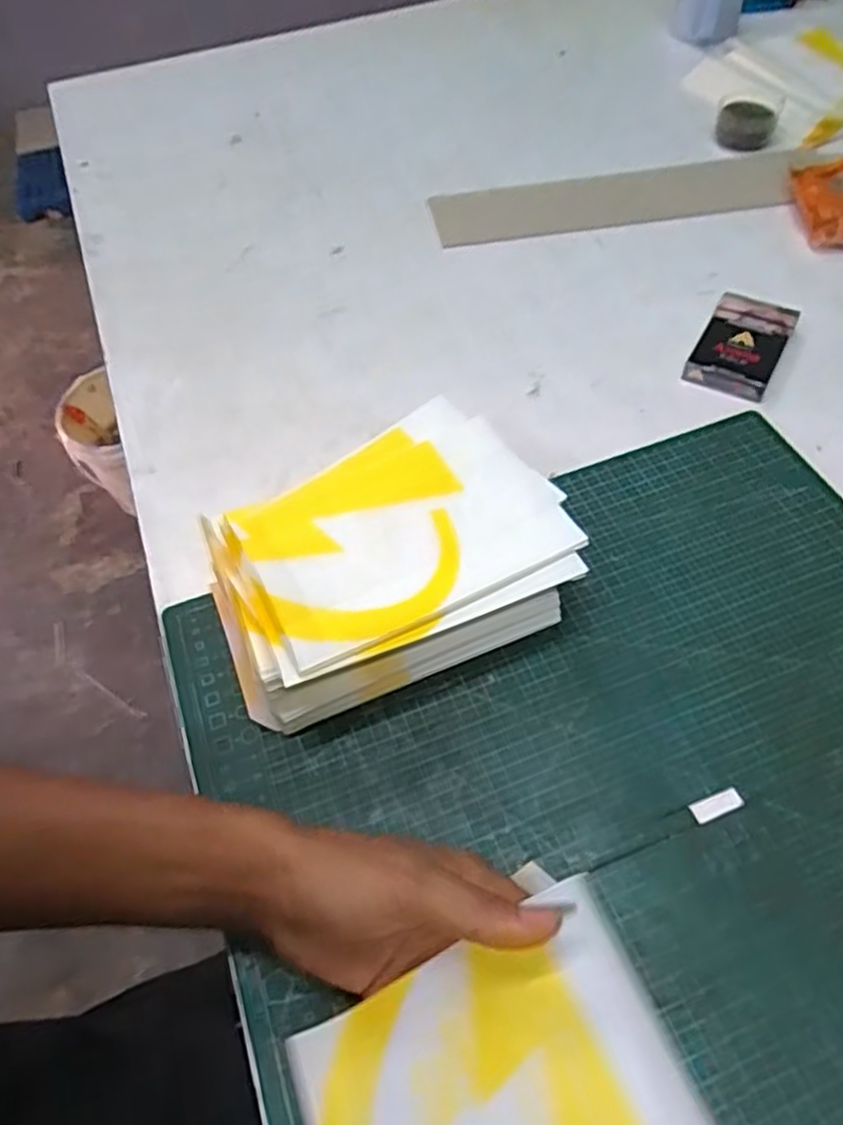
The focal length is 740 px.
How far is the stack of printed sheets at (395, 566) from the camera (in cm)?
45.3
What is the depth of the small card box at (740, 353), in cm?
57.5
